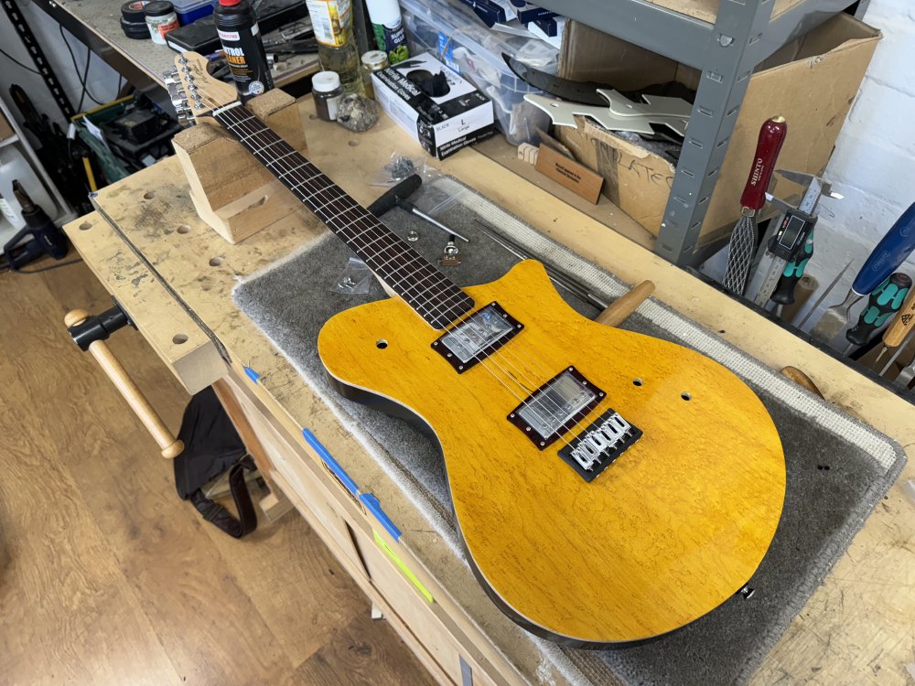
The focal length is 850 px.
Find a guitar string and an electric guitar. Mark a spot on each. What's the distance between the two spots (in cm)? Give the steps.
Guitar string: at (467, 340), depth: about 101.7 cm
Electric guitar: at (547, 428), depth: about 93.6 cm
Difference across the image: about 13.0 cm
Depth difference = 101.7 - 93.6 = 8.1 cm
Straight-line distance = sqrt(difference across the image^2 + depth difference^2) = sqrt(13.0^2 + 8.1^2) = 15.3 cm
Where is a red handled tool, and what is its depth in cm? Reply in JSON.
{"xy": [754, 204], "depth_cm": 110.3}
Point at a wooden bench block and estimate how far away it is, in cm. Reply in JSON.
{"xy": [238, 170], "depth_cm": 122.2}
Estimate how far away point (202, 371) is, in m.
1.17
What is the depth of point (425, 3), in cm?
143.6
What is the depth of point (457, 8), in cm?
141.4
